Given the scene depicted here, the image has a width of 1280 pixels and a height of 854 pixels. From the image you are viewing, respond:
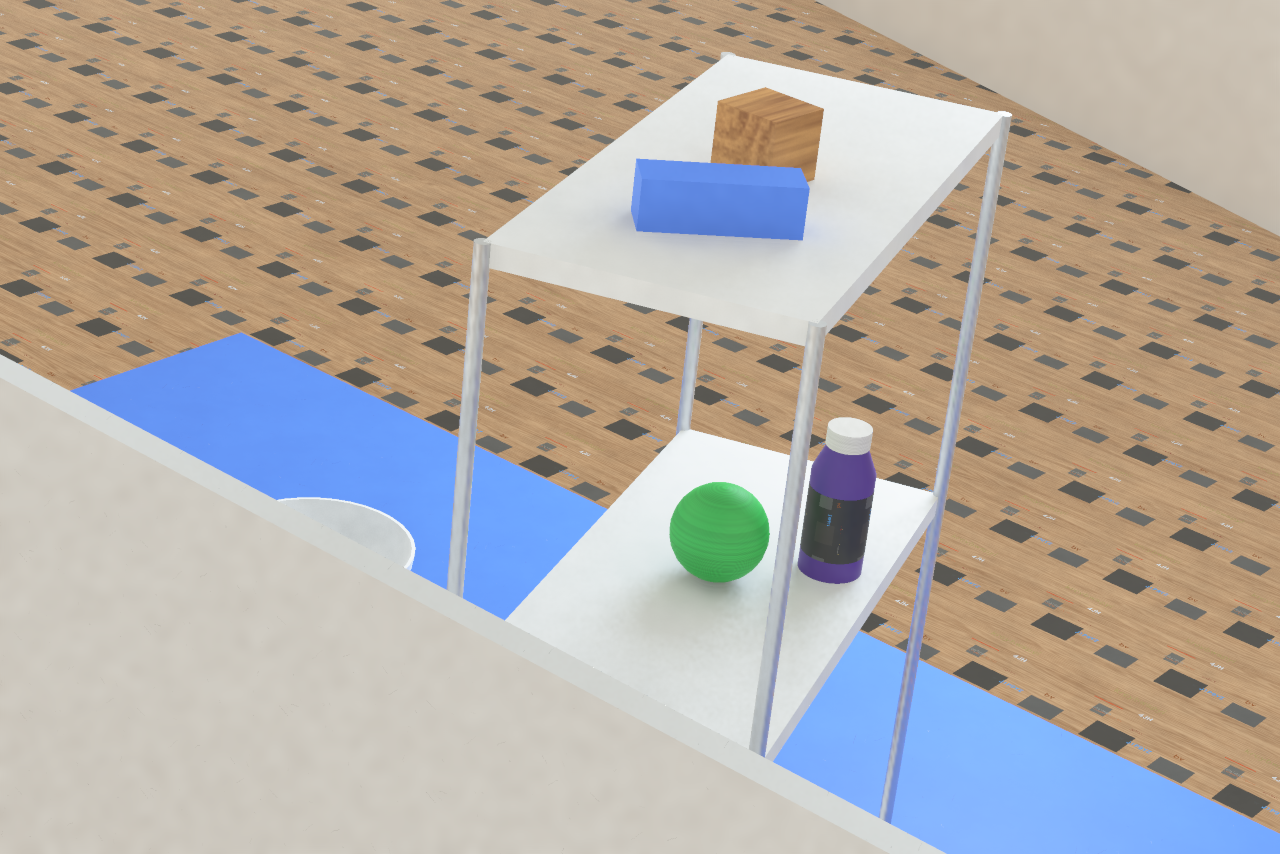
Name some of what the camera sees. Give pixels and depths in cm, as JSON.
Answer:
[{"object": "ball", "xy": [719, 532], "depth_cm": 171.1}, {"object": "bottle", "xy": [839, 504], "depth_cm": 173.9}]

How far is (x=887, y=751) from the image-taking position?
84.83 inches

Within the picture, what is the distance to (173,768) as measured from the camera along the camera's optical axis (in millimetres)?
1551

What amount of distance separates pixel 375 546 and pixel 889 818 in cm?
55.4

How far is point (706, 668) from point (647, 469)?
271 millimetres

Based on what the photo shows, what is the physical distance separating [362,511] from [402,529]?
0.05 metres

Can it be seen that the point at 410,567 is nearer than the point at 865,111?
No

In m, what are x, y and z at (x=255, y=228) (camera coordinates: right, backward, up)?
(-0.773, -5.288, 0.399)

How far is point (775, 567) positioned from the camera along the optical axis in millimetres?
1485

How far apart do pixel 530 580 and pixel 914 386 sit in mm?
2649

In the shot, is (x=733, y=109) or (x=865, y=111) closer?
(x=733, y=109)

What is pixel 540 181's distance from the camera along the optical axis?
568.6 centimetres

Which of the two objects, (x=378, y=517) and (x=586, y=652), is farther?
(x=378, y=517)

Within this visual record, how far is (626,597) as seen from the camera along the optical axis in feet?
5.65

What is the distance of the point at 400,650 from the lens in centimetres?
138.7

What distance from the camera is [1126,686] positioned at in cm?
400.3

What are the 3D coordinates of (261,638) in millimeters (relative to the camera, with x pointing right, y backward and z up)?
(-210, -1461, -118)

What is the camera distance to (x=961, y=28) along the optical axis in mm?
6635
